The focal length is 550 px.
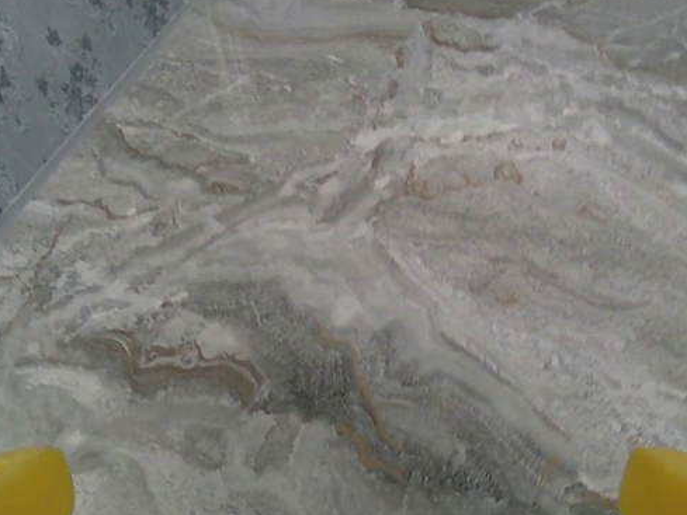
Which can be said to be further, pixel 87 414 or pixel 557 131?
pixel 557 131

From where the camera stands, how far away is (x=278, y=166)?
0.941ft

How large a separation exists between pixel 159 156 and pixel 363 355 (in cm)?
16.6

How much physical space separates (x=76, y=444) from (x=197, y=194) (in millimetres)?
131

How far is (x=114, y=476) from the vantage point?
0.632 ft

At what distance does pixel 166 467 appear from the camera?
19.3cm

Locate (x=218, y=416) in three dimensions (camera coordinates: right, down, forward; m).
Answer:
(-0.047, 0.060, 0.204)

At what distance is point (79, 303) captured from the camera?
242 millimetres

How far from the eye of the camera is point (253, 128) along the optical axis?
0.308 meters

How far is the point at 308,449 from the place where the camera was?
0.194 m

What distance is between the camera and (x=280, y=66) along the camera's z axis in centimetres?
34.4

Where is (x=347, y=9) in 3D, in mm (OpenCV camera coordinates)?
(3, -170, 381)

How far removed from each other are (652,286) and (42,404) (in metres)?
0.249

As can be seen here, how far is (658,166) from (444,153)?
0.101m

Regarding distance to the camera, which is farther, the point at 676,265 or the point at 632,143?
the point at 632,143

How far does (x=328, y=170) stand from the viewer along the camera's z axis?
282 millimetres

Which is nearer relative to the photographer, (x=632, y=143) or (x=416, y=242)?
(x=416, y=242)

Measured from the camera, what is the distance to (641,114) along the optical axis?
29.0 centimetres

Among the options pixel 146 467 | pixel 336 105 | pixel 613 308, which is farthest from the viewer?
pixel 336 105

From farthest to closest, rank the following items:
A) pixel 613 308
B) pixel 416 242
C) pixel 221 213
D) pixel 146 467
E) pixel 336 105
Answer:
pixel 336 105, pixel 221 213, pixel 416 242, pixel 613 308, pixel 146 467

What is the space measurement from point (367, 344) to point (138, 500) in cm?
10.0

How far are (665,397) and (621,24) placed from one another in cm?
25.0

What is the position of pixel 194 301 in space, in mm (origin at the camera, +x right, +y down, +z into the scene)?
(-65, 19, 238)
